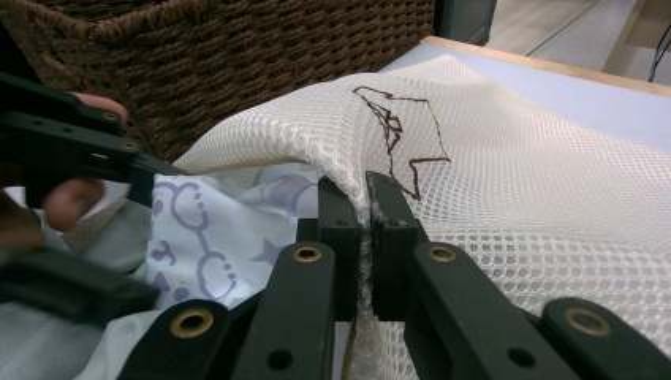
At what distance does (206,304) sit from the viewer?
61 millimetres

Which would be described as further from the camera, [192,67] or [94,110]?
[192,67]

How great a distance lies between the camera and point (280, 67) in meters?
0.282

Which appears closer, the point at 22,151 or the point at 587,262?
the point at 587,262

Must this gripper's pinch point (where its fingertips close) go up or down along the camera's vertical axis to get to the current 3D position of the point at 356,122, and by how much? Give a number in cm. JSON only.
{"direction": "up", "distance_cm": 3.3}

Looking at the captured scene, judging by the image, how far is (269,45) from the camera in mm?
265

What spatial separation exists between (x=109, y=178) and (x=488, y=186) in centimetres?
21.1

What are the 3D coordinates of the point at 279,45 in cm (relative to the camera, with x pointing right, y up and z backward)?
(-4.4, 11.4, -27.1)

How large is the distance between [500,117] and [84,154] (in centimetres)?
27.3

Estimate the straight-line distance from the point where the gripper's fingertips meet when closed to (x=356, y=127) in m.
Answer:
0.037

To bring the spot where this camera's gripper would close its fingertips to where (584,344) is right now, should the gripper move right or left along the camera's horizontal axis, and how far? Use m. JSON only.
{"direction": "right", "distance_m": 0.030}

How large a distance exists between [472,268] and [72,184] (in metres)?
0.168

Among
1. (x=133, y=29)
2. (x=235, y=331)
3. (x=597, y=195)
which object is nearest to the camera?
(x=235, y=331)

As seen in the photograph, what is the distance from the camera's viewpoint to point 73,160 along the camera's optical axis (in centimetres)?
14.6

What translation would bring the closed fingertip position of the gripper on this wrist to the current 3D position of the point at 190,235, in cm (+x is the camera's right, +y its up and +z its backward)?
(-6.1, -1.0, -1.3)

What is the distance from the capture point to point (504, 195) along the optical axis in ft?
0.715

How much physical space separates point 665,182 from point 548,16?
253.0cm

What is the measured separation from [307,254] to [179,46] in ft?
0.655

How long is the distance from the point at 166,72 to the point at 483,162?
21.6cm

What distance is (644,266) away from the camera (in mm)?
110

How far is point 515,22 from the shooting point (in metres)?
2.158

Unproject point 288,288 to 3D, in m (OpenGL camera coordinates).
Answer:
(-0.008, -0.018, -0.062)

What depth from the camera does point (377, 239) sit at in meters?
0.082

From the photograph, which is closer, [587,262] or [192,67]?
[587,262]

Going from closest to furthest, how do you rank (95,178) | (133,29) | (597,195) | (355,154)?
1. (355,154)
2. (95,178)
3. (133,29)
4. (597,195)

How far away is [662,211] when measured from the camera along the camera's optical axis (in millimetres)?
208

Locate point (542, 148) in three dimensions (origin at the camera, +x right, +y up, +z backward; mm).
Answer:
(155, 31, -256)
